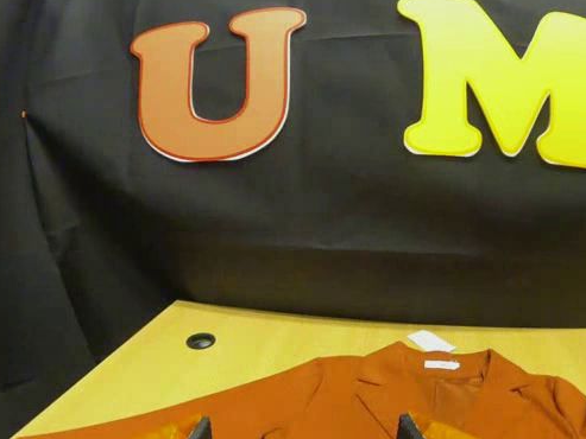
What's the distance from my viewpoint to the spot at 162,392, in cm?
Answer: 49.3 centimetres
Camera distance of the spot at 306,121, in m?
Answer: 0.578 metres
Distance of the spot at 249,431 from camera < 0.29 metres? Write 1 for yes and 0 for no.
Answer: 0
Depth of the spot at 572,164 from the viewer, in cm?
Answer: 46.5 centimetres
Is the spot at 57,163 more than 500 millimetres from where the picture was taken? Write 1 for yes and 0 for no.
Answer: 1
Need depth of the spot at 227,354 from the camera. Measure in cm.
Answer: 60.0 centimetres
